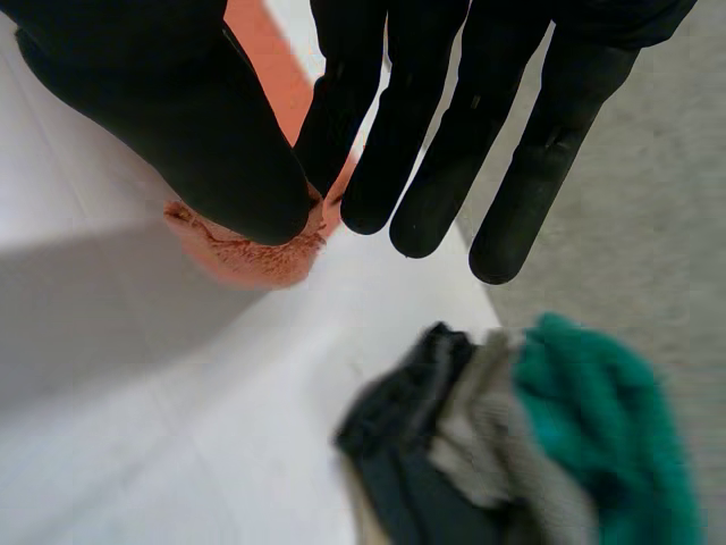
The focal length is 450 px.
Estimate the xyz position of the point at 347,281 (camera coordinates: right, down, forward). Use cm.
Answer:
(-1.0, 1.1, 40.9)

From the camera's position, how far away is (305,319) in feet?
1.141

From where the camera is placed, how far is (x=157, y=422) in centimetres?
23.3

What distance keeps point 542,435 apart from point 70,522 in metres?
0.258

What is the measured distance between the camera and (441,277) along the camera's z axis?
0.585m

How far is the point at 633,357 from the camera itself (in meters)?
0.256

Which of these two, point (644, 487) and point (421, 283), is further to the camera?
point (421, 283)

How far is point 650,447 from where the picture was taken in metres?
0.250

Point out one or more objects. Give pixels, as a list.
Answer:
- cloth [244, 256]

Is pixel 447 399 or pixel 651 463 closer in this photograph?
pixel 651 463

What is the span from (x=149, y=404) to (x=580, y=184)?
58.5 cm

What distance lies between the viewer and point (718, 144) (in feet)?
1.721

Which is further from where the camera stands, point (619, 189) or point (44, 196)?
point (619, 189)

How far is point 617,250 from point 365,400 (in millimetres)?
452

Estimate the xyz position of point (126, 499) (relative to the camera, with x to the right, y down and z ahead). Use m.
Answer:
(-0.110, 0.109, 0.210)

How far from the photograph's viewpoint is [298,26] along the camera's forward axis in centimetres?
49.1

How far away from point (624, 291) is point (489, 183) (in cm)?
24.0

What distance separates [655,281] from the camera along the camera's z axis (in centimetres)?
59.4
